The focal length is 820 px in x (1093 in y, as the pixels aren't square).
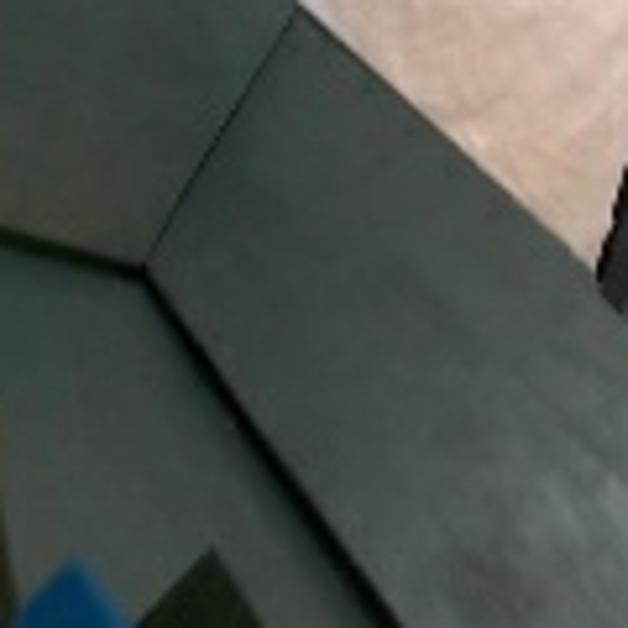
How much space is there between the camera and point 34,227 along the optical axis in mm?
431

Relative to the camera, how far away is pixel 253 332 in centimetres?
45.7

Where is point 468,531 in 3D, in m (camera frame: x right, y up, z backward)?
(0.073, -0.076, -0.387)

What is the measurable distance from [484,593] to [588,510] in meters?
0.063

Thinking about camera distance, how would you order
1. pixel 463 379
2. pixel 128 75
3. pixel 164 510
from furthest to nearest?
pixel 128 75
pixel 463 379
pixel 164 510

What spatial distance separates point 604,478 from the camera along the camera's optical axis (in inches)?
15.62

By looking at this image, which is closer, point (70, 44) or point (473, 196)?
point (70, 44)

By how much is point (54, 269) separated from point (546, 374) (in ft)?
0.860

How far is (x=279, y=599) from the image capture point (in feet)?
1.147

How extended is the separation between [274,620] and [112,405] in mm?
105

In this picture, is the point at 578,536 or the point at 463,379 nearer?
the point at 578,536

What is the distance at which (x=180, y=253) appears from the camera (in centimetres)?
49.2

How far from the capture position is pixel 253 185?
0.517m

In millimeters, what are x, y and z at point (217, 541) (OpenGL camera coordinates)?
(-39, -71, -353)

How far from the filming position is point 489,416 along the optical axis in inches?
16.49

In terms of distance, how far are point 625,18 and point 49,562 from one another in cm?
45.8

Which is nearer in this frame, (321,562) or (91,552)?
(91,552)

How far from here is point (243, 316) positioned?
46.4 centimetres

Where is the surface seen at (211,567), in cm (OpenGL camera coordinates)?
(-3.2, -6.0, -26.8)

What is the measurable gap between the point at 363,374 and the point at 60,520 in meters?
0.179

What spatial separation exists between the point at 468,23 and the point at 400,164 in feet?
0.511

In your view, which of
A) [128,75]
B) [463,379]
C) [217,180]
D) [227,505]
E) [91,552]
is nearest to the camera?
[91,552]

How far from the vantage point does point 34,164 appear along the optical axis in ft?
1.420
